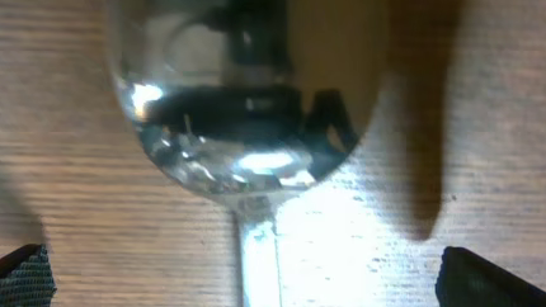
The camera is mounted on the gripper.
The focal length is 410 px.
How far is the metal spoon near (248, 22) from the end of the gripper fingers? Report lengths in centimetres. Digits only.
5.9
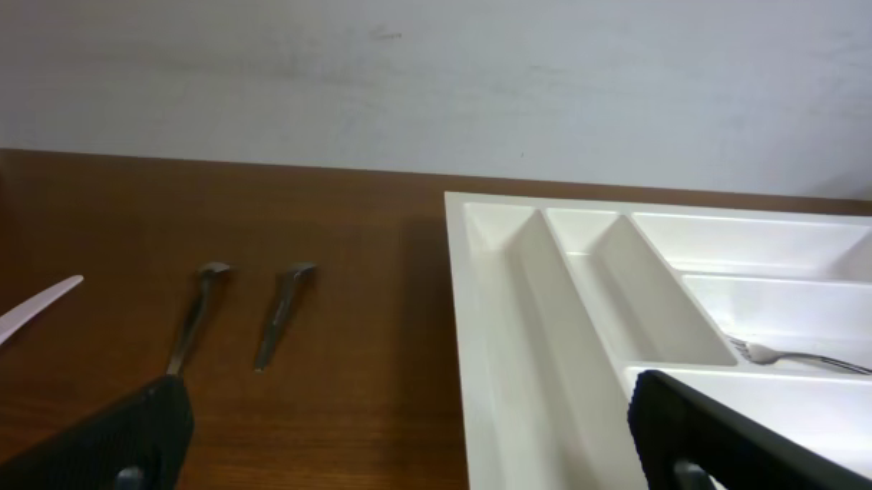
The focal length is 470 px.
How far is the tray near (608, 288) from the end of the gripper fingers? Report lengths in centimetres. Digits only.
37.9
